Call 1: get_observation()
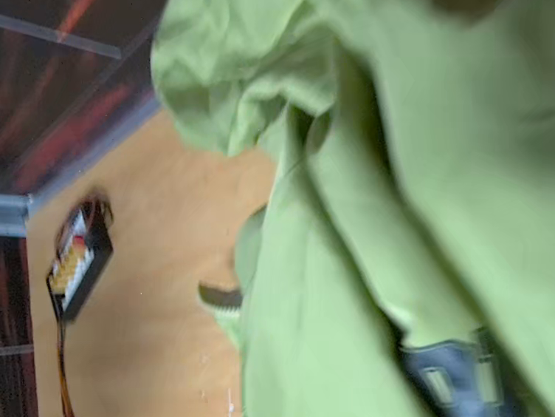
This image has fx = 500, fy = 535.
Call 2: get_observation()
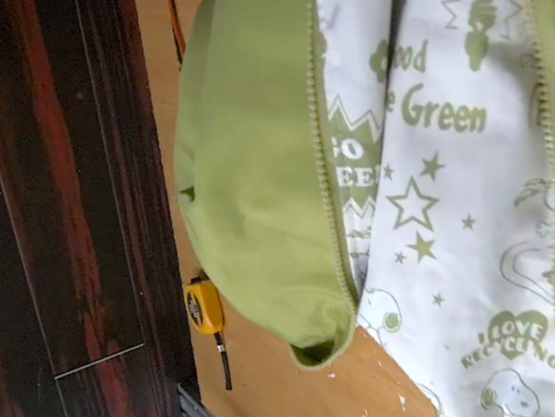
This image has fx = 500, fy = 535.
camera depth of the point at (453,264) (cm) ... 23
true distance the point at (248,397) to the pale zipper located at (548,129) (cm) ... 49
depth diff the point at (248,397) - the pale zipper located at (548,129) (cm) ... 39
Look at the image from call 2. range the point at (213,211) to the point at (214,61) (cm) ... 8
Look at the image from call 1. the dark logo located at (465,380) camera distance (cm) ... 17
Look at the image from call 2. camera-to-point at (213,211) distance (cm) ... 31
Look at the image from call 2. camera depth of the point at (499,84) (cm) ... 20
